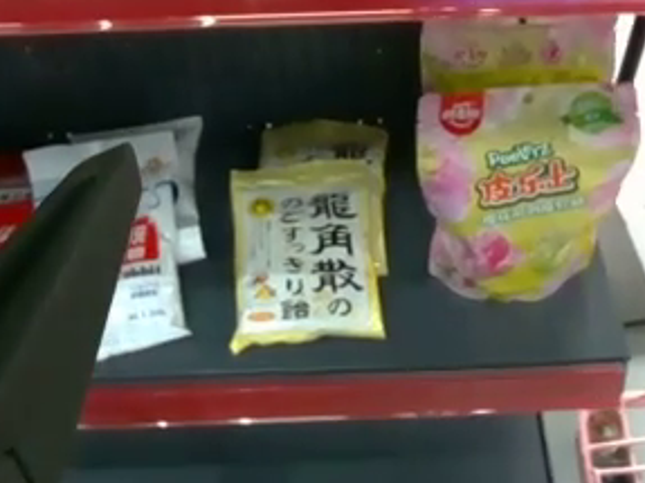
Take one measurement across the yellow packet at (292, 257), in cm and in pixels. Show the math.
Real size ~ 12.4 cm
Opposite edges: (236, 259), (371, 255)
Size in the image = sqrt((371 - 236)**2 + (259 - 255)**2) = 135 px
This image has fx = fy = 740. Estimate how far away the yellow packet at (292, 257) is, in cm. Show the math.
Depth = focal length * real size / size in the image = 740 * 12.4 / 135 = 68.0 cm
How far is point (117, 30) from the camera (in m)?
0.314
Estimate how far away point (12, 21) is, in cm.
31.3
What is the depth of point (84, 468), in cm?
96.4
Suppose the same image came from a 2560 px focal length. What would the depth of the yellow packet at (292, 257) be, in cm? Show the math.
Depth = focal length * real size / size in the image = 2560 * 12.4 / 135 = 235.1 cm
